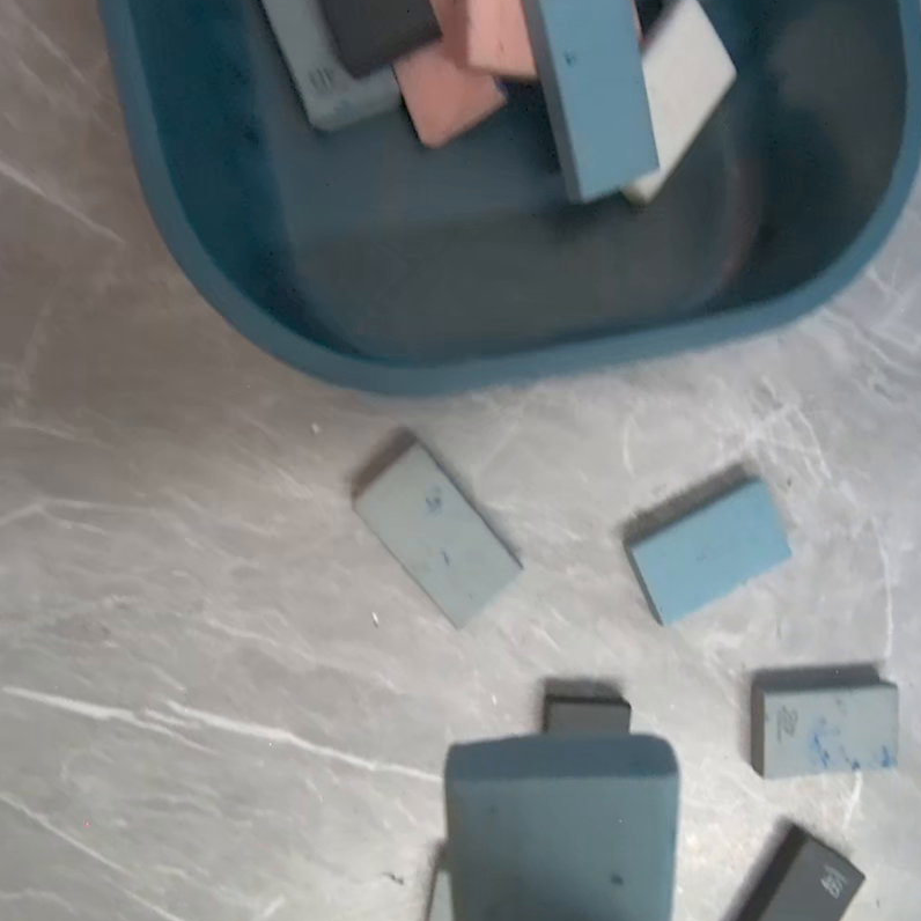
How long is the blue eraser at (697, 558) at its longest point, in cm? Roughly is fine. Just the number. 5
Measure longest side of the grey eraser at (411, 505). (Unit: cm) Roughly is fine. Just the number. 4
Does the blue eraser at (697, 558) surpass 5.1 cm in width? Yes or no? no
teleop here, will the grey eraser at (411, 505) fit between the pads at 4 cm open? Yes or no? yes
